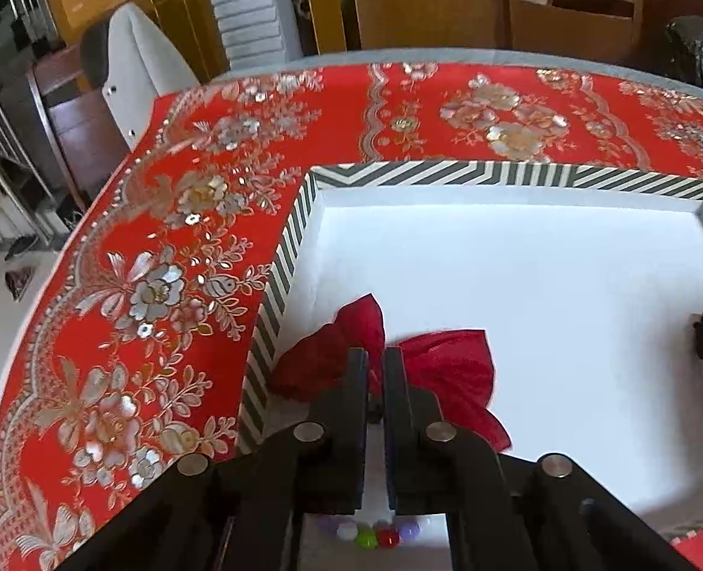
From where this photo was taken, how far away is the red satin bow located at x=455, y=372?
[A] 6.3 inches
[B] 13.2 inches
A
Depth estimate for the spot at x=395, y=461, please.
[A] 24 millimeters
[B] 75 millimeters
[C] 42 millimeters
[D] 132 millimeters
B
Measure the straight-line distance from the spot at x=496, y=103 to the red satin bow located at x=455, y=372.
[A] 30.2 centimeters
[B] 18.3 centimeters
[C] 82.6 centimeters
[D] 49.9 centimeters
A
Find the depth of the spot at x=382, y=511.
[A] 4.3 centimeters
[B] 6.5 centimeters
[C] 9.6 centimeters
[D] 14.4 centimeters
D
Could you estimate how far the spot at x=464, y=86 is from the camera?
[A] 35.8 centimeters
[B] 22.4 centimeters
A
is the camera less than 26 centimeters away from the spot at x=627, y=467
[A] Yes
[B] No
A
